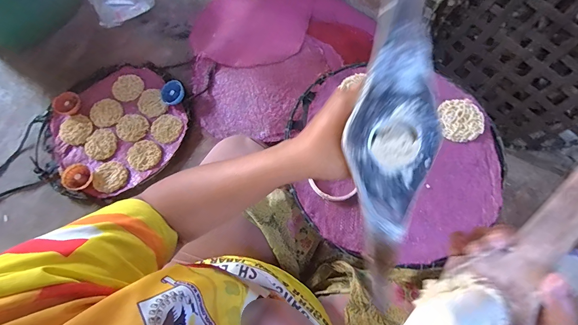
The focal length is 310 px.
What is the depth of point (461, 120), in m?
0.520
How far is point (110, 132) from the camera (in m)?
0.740
